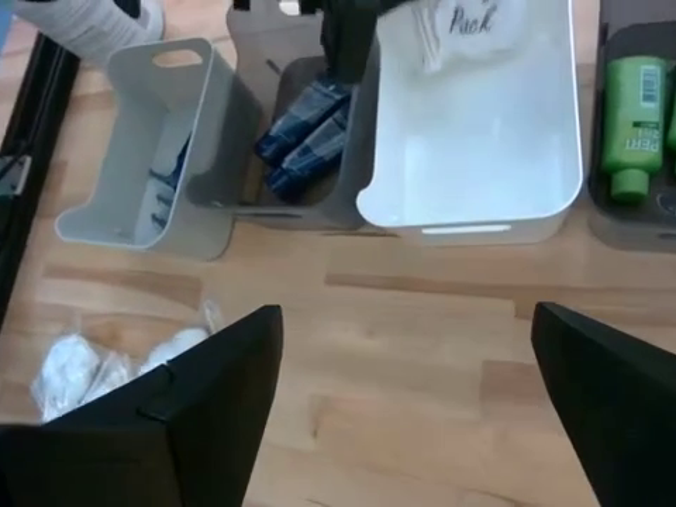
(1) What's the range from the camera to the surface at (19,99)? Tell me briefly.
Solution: Its depth is about 62.6 cm.
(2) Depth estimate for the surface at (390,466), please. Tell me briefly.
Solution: It's 33.4 cm away.
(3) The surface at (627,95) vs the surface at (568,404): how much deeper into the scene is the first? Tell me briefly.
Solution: Estimated 20.4 cm.
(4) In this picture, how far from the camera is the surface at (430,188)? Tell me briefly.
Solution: About 37.0 cm from the camera.
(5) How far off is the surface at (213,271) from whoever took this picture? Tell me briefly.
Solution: The surface at (213,271) sits about 44.9 cm away.
